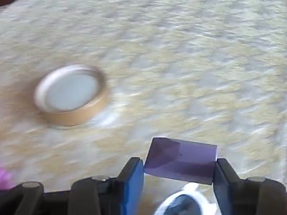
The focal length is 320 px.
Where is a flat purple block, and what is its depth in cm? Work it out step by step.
Pixel: (181, 157)
Opposite edges: (177, 180), (183, 140)
Size in pixels = √((183 - 177)² + (180 - 140)²) = 40 px
Physical size ≈ 2.0 cm
Distance = focal length × physical size / size in pixels = 320 × 2.0 / 40 = 16.0 cm
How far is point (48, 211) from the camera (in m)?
0.086
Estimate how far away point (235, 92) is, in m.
0.326
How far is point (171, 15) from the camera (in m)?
0.455
